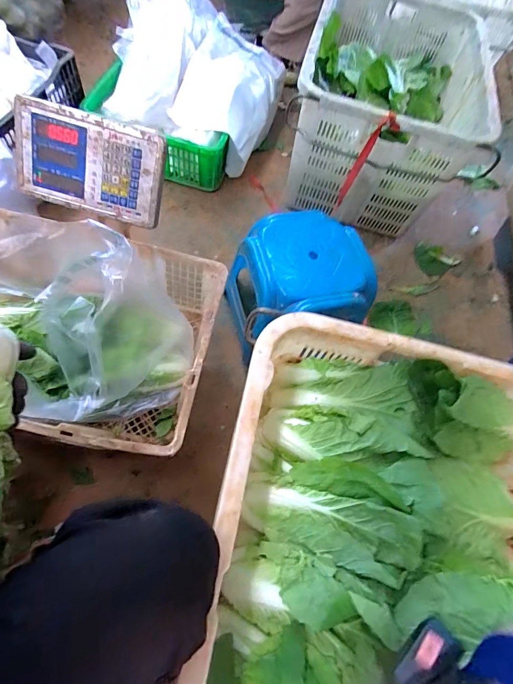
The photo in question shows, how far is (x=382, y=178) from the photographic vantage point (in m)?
0.900

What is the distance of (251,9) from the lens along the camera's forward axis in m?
1.257

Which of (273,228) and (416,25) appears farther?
(416,25)

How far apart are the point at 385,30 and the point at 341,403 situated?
1.281m

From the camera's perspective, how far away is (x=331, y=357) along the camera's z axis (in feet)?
1.822

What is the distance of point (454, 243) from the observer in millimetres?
1099

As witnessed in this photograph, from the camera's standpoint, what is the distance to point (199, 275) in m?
0.672

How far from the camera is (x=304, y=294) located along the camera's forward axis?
653mm

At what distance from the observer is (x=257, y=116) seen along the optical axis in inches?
41.46

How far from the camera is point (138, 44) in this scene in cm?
101.4

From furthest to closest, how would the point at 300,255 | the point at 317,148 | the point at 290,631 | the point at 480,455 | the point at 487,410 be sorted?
the point at 317,148 → the point at 300,255 → the point at 480,455 → the point at 487,410 → the point at 290,631

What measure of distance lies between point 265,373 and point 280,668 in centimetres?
31.0

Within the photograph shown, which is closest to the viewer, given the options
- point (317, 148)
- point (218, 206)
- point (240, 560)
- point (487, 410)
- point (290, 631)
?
point (290, 631)

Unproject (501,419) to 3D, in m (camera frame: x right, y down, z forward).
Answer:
(0.334, 0.105, 0.479)

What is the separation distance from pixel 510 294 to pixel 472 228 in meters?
0.260

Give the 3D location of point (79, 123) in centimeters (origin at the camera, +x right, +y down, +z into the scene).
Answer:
(-28.2, -34.8, 54.5)

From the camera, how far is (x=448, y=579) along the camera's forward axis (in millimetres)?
390

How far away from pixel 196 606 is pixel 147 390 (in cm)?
37.9

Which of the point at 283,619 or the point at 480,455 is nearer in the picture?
the point at 283,619

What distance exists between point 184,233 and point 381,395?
792 mm

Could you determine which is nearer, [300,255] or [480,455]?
[480,455]

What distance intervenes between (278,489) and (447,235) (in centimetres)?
102.2

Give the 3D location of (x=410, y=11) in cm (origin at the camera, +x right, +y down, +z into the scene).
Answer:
(48.5, -104.2, 109.2)
